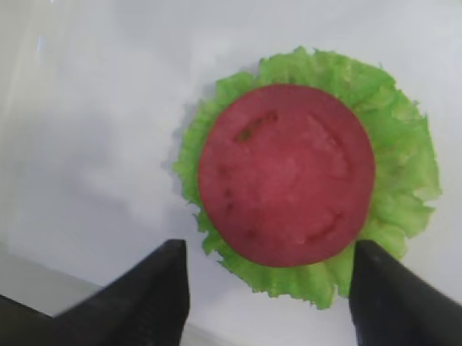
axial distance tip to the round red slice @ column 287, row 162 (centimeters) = 6.5
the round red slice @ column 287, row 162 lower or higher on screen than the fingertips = higher
